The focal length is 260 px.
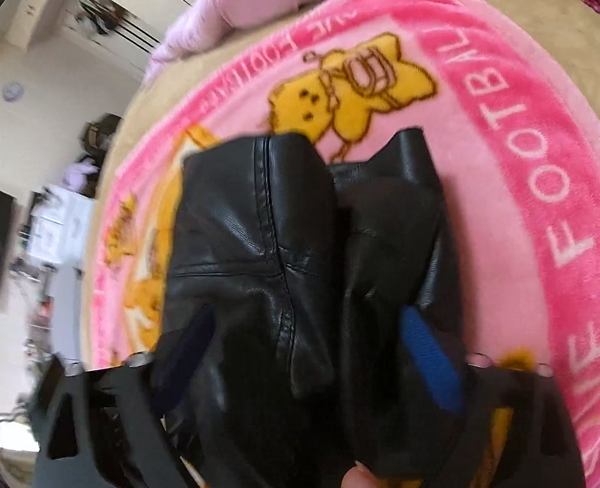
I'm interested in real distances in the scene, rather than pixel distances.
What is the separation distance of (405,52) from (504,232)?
236 mm

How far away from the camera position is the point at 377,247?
0.135 meters

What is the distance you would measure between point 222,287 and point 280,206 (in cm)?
6.2

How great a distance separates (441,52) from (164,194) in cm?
50.5

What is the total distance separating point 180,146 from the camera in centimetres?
45.9

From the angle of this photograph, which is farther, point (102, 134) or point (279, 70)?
point (102, 134)

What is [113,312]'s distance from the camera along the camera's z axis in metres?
0.491

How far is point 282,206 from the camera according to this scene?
0.135 metres

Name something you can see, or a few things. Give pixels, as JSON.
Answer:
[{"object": "beige bedspread", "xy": [543, 14]}]

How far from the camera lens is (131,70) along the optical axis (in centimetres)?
224.5

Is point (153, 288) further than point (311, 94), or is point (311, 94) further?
point (153, 288)

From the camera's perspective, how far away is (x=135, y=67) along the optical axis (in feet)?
7.349

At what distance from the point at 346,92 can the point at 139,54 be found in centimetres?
349.4

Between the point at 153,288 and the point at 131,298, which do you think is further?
the point at 131,298

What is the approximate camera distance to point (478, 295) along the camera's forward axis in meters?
0.149

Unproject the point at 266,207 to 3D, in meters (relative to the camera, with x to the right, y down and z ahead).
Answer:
(-0.018, -0.020, 0.139)

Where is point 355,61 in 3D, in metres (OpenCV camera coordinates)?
(0.069, -0.230, 0.264)

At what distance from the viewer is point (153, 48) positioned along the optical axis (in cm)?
206.0
